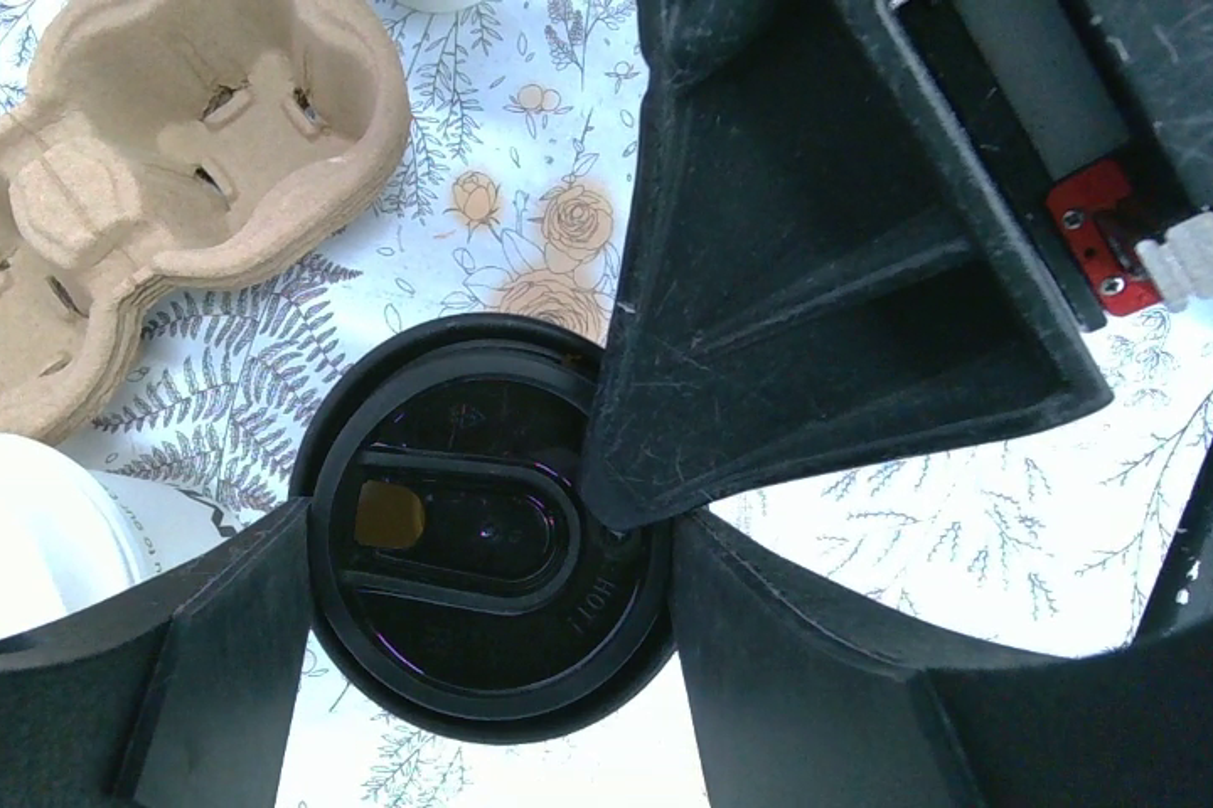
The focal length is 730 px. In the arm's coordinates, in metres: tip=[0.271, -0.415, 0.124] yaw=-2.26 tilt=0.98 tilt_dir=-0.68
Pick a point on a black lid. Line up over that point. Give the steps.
Black lid: at (480, 590)
Spot straight below the gripper: (496, 502)
Gap right in the image ≈ -0.003 m
Gap up in the image ≈ -0.017 m
Image right, in the arm's axes = (cos(yaw), sin(yaw)) = (cos(-2.26), sin(-2.26)) = (-0.636, -0.772)
Image up, in the arm's axes = (-sin(yaw), cos(yaw)) = (0.772, -0.636)
Move = gap right * image right + gap up * image up = -0.003 * (-0.636, -0.772) + (-0.017) * (0.772, -0.636) = (-0.011, 0.013) m
Goal = tip + move = (0.271, -0.415) + (-0.011, 0.013) = (0.260, -0.402) m
Length of the move = sqrt((-0.011)^2 + 0.013^2) = 0.017 m
Lined up to begin with (within 0.02 m)? 0.017 < 0.02, so yes
